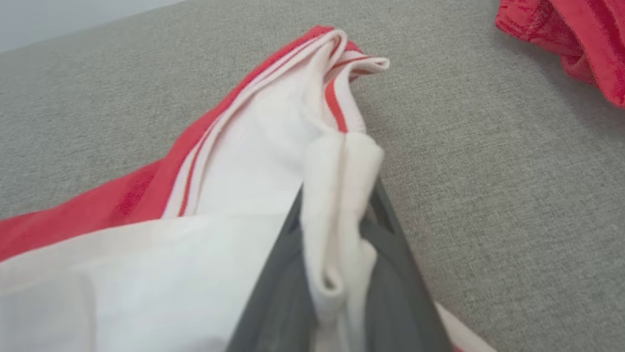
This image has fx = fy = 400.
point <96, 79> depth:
10.3 inches
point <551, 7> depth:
6.7 inches
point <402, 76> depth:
7.8 inches
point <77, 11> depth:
20.2 inches
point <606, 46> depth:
5.6 inches
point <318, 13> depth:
10.5 inches
